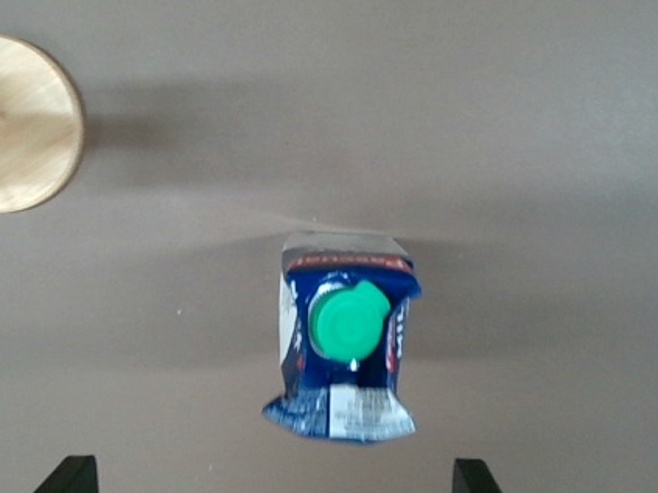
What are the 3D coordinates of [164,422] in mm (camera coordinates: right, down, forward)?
(-129, 138, 464)

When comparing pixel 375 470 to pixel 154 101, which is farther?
pixel 375 470

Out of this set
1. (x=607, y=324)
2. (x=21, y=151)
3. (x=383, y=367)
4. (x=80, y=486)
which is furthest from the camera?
(x=607, y=324)

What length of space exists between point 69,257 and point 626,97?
425 mm

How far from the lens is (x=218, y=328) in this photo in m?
0.46

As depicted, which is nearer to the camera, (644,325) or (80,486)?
(80,486)

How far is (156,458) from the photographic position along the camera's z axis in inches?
18.40

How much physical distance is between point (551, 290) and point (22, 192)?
1.302 ft

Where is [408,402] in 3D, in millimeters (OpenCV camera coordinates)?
(61, 121, 466)

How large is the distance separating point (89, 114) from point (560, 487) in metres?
0.46

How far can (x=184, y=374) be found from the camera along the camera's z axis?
1.507 ft

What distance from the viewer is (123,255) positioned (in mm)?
447

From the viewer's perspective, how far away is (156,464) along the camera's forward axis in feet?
1.53

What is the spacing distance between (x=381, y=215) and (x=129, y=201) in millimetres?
186

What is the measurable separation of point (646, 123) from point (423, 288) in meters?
0.20

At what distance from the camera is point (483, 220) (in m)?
0.45

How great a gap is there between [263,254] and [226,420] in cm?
13.5

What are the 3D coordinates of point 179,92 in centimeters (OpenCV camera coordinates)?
(-10.8, -11.0, 43.3)

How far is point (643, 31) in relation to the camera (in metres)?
0.44

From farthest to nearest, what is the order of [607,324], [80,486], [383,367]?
[607,324], [383,367], [80,486]

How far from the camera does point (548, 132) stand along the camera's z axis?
17.44 inches

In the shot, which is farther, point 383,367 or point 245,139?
point 245,139

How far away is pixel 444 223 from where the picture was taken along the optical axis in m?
0.45
